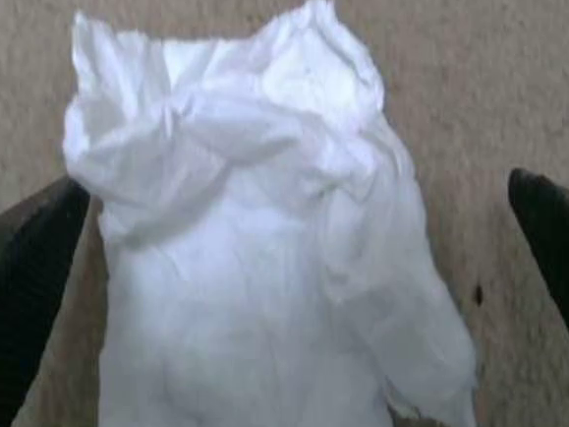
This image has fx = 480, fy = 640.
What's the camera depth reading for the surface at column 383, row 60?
0.136 metres
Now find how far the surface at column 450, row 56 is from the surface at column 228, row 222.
0.077 metres
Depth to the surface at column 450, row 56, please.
0.140 metres
